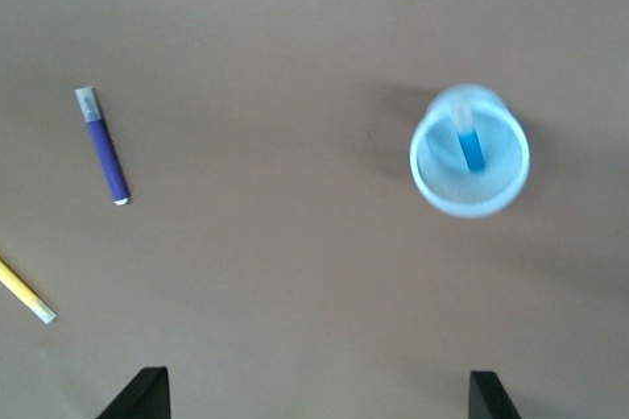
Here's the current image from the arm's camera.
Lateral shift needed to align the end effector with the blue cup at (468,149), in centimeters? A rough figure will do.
The sideways correction needed to align the end effector with the blue cup at (468,149) is 11 cm right.
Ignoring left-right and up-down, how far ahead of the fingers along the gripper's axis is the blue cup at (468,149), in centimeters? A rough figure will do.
The forward distance from the fingertips along the tool axis to the blue cup at (468,149) is 28 cm.
